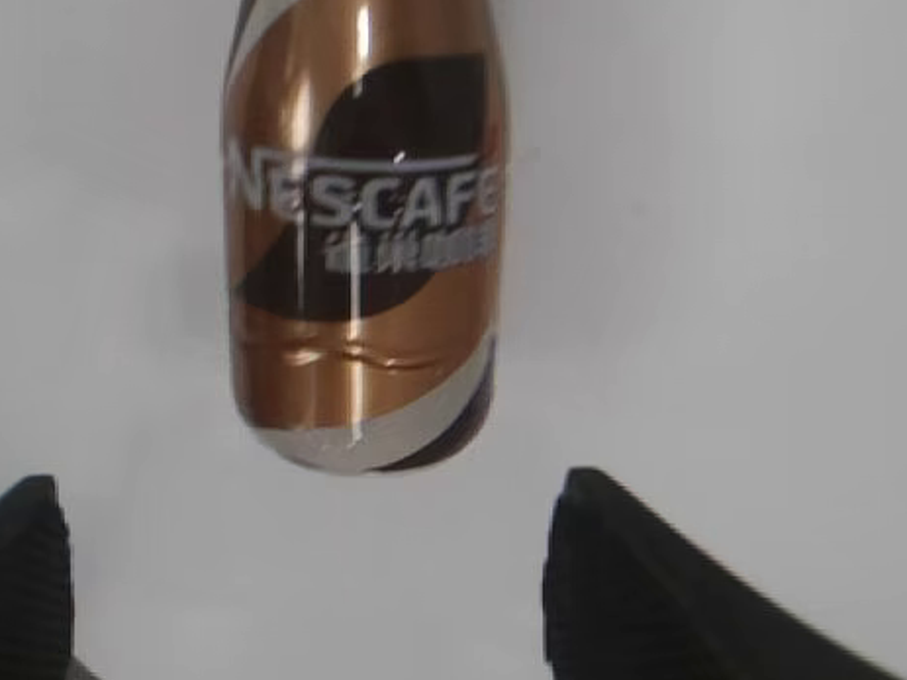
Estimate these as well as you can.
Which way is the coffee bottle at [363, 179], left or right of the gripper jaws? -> right
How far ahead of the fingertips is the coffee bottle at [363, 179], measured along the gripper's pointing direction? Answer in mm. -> 63
